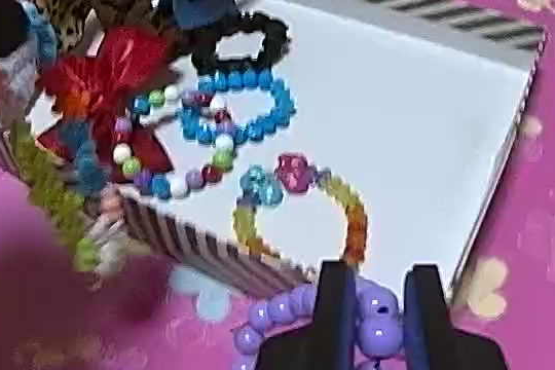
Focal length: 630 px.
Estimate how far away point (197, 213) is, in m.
0.297
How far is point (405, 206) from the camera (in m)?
0.309
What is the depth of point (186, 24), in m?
0.380
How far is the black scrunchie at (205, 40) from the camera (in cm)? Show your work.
Actual size ≈ 6.1 cm
Edge pixels: (191, 46), (288, 39)
Apparent size = √((288 − 191)² + (46 − 39)²) = 97 px
Distance = focal length × actual size / apparent size = 630 × 6.1 / 97 = 39.6 cm
